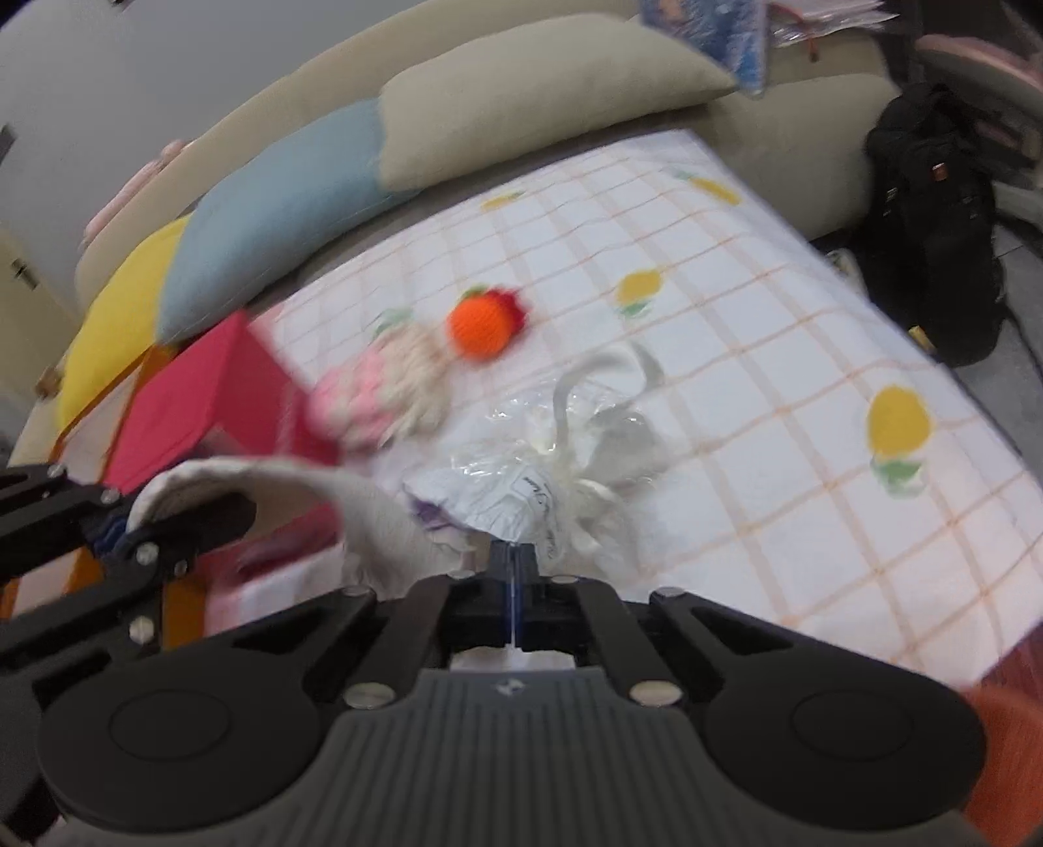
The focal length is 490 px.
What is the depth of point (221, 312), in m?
0.577
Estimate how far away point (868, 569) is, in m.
0.167
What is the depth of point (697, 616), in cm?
8.6
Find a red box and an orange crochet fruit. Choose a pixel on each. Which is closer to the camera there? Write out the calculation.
Red box: at (203, 391), depth ≈ 22.5 cm
Orange crochet fruit: at (480, 326), depth ≈ 31.3 cm
Depths: 22.5 < 31.3
Closer: red box
